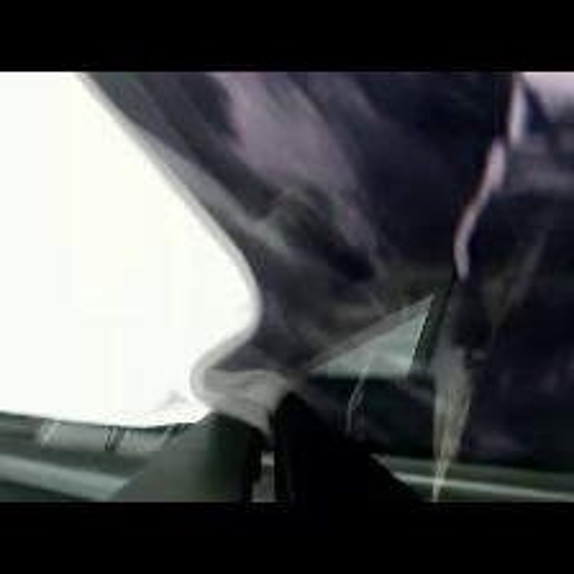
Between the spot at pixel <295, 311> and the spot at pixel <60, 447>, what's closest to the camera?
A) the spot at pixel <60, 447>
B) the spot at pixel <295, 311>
B)
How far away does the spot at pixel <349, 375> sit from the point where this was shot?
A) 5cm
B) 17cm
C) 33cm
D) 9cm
B)
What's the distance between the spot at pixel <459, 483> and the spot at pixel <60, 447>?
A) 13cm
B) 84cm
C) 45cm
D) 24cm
D)
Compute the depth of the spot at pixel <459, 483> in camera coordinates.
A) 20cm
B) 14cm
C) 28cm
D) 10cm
A)
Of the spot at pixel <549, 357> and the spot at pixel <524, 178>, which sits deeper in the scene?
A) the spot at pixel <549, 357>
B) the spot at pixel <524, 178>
A)
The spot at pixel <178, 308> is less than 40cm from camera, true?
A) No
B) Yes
B)
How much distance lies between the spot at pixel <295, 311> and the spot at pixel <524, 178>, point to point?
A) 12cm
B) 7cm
B)
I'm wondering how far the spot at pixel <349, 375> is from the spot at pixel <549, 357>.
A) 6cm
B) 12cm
A)
